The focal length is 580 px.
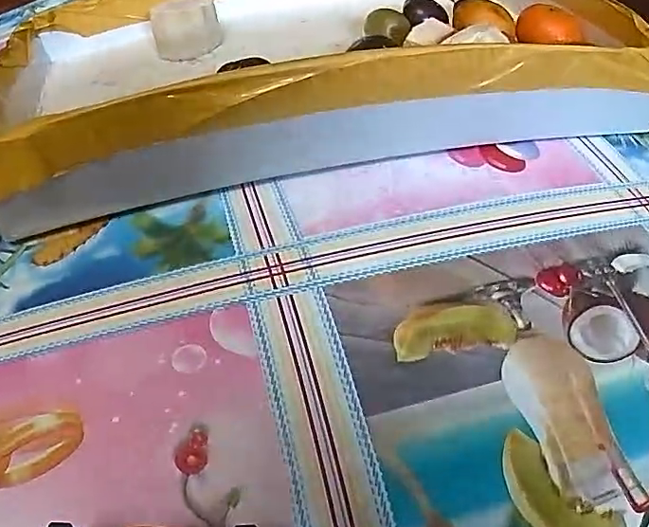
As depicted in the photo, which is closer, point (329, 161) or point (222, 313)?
point (222, 313)

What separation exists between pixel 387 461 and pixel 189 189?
0.121 meters

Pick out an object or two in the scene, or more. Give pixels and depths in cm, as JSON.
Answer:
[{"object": "table", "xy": [346, 228], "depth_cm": 19.4}, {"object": "gold-rimmed tray", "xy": [308, 100], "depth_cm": 18.9}]

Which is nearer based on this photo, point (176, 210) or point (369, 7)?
point (176, 210)

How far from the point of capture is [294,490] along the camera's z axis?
130mm

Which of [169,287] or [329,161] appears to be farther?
[329,161]

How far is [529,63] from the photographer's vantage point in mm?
198

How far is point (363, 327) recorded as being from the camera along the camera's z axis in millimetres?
164

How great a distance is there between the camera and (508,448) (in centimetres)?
13.6

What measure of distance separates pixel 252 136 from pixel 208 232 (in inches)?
1.45

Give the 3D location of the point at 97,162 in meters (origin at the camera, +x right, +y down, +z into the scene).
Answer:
(-0.074, -0.036, 0.185)

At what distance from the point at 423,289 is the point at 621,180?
108 millimetres

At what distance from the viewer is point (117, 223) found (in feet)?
0.675

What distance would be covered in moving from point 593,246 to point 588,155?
0.056 m

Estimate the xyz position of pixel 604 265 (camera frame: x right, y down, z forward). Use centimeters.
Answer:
(9.4, -0.4, 17.8)

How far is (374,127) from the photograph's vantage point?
0.674 feet

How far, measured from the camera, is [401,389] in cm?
14.9

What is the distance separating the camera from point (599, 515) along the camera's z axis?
0.121 metres
